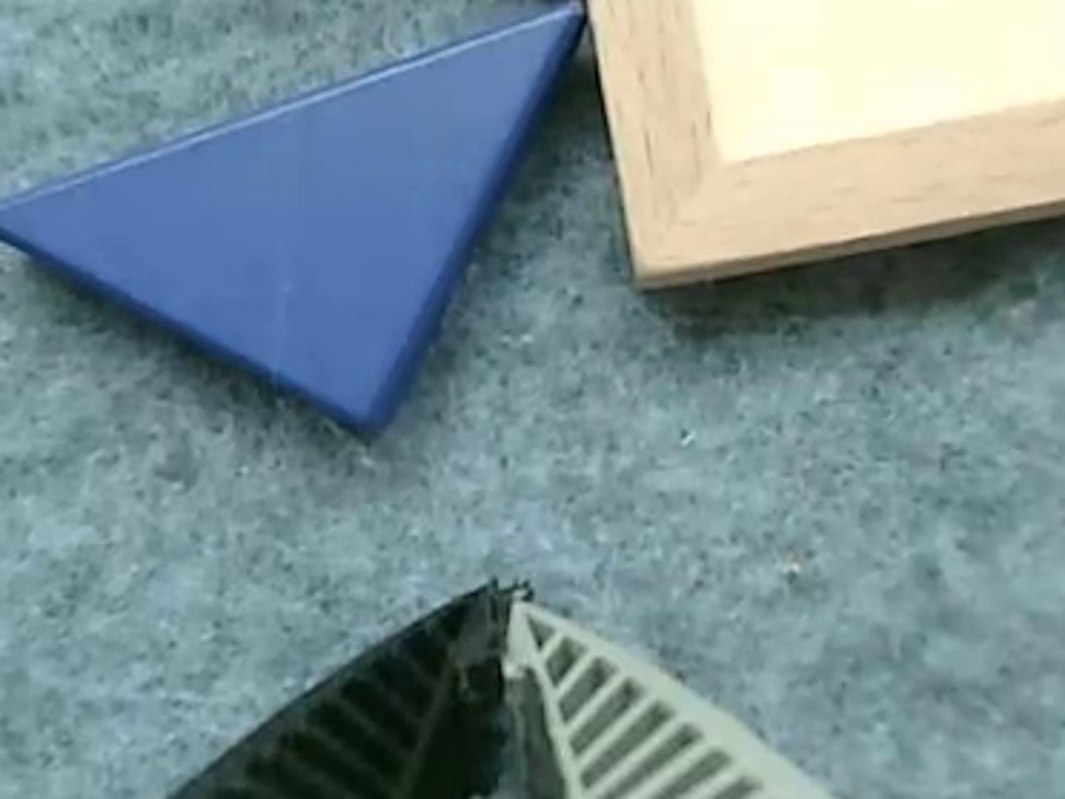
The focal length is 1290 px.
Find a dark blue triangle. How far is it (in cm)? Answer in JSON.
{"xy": [302, 221], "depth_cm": 12.8}
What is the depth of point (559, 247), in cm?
13.6
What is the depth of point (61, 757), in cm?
13.8
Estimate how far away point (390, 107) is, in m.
0.128
